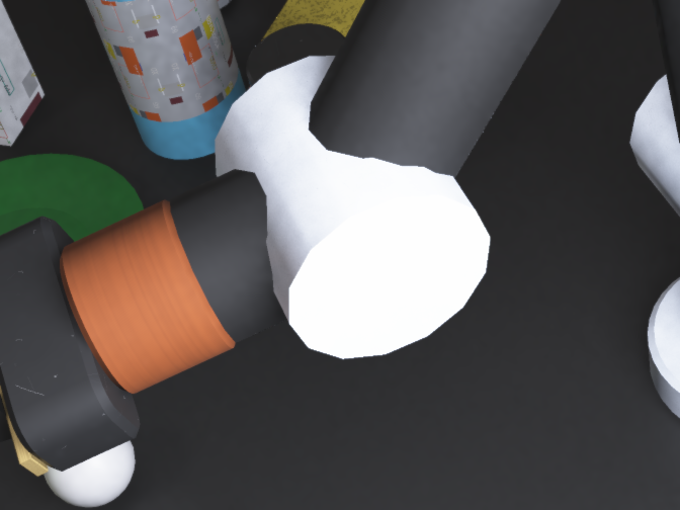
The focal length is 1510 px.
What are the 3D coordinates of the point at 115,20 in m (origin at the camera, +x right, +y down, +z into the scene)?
(-0.155, -0.162, 1.042)

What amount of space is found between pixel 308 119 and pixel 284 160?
21mm

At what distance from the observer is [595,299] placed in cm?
98.0

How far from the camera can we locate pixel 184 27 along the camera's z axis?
105.4 centimetres

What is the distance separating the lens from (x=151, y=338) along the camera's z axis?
643 millimetres

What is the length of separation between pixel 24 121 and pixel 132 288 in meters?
0.596

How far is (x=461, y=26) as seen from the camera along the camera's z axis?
1.951 feet

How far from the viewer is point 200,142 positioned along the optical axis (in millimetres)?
1128

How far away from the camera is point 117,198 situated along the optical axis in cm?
110.6

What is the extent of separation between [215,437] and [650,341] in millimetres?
280

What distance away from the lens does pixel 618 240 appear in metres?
1.008

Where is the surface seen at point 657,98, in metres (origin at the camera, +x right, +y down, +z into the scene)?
(0.168, -0.083, 0.797)

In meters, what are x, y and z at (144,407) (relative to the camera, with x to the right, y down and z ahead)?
(-0.129, 0.100, 0.993)

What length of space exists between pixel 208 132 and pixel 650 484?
43.2 centimetres

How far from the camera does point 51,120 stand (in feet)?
3.933

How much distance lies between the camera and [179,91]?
1.088m
